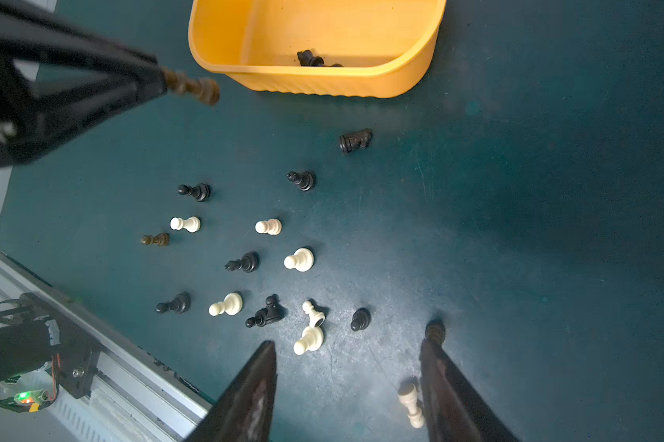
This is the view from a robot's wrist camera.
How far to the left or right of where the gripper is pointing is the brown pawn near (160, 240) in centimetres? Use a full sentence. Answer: The left/right displacement of the brown pawn near (160, 240) relative to the tool tip is 22.7 centimetres left.
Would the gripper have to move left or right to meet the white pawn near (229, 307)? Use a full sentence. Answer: To bring the tool in line with the white pawn near (229, 307), nudge it left.
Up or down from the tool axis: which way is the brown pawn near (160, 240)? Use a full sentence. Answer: To aim directly at the brown pawn near (160, 240), the end effector must shift, in its own frame, down.
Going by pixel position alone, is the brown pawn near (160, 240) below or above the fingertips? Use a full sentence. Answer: The brown pawn near (160, 240) appears above the fingertips in the image.
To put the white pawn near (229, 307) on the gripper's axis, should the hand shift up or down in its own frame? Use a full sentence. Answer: For pointing at the white pawn near (229, 307), the required vertical shift in the tool frame is down.
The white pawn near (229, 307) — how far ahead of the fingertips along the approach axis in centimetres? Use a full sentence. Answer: Measured along the approach axis, the fingertips are short of the white pawn near (229, 307) by 14.7 centimetres.
